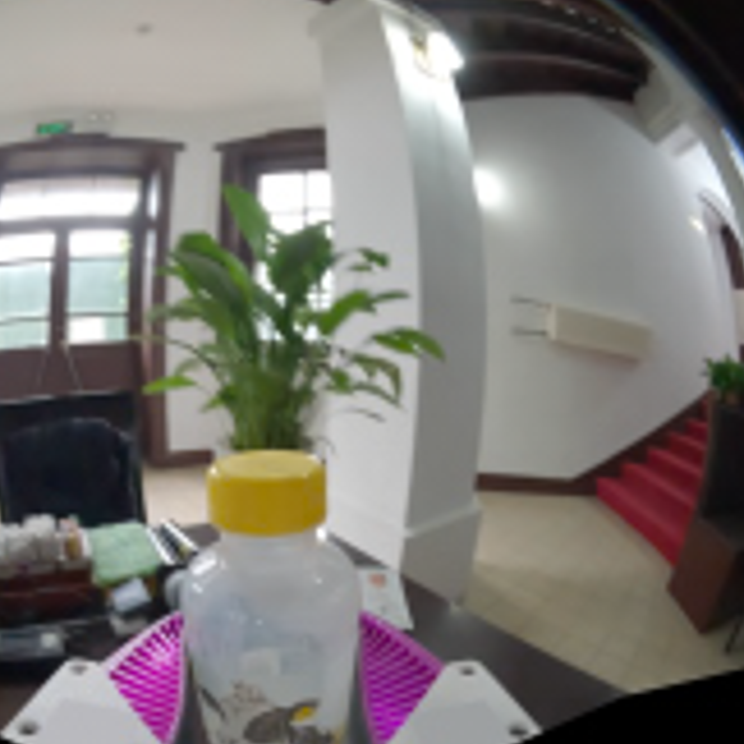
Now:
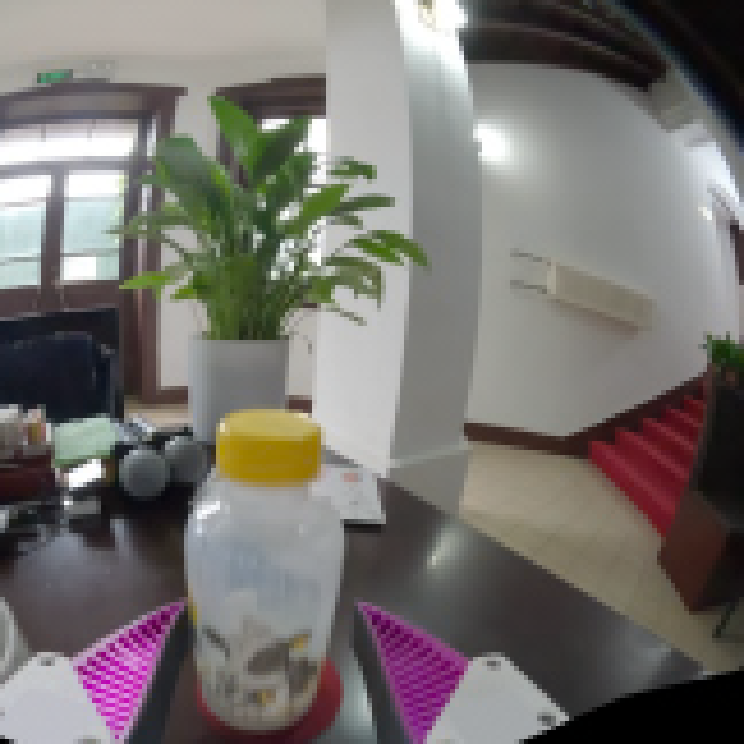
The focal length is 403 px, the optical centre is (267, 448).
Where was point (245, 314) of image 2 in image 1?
[271, 423]
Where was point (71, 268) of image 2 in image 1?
[77, 329]
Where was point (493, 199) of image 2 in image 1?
[491, 245]
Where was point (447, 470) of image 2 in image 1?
[461, 530]
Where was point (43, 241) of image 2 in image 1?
[49, 300]
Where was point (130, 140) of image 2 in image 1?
[132, 197]
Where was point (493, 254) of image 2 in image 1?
[494, 302]
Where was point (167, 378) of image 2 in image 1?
[177, 442]
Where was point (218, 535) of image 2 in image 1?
moved
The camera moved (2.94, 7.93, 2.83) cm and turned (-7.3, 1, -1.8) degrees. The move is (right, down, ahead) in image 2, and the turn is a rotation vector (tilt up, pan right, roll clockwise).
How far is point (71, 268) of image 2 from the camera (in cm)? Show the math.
Match in image 1: (77, 329)
Lens distortion: too large to triangulate
Depth ≈ 298.2 cm
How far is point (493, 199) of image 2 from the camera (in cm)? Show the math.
Match in image 1: (491, 245)
Lens distortion: too large to triangulate
Depth ≈ 231.1 cm
